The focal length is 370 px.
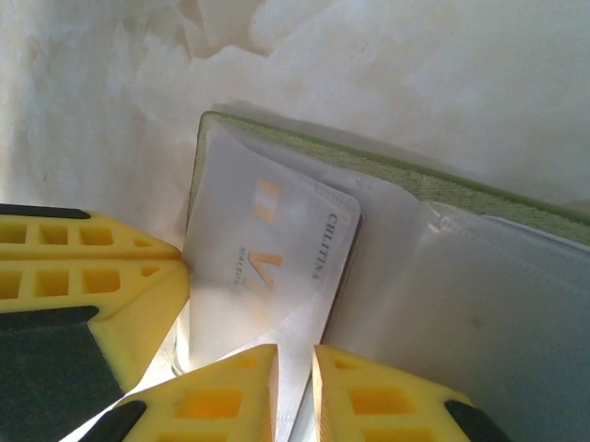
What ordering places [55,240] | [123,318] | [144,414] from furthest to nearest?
[55,240] > [123,318] > [144,414]

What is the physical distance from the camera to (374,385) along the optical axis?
70mm

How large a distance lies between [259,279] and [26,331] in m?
0.06

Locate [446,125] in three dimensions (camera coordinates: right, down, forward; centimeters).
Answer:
(3.3, -2.1, 8.1)

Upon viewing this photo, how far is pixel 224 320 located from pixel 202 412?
4.9 centimetres

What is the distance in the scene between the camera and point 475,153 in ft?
0.26

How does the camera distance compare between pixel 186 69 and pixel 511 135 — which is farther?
pixel 186 69

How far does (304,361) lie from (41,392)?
2.70 inches

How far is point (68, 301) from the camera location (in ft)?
0.31

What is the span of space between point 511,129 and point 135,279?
104 millimetres

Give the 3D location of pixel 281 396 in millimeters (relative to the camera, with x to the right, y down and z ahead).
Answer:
(-4, 52, 108)

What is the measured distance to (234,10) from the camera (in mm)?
113

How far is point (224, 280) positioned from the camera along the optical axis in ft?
0.39

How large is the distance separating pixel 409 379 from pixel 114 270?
0.09 metres

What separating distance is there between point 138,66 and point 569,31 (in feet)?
0.46

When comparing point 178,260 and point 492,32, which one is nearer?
point 492,32

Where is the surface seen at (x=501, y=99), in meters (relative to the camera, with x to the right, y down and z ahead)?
(0.042, -0.025, 0.074)

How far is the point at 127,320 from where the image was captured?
100 millimetres

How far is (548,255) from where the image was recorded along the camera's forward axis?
7.1 centimetres

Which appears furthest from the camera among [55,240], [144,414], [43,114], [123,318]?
[43,114]

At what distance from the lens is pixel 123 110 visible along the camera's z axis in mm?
155

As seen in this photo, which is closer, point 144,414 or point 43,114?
point 144,414

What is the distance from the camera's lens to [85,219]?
125mm
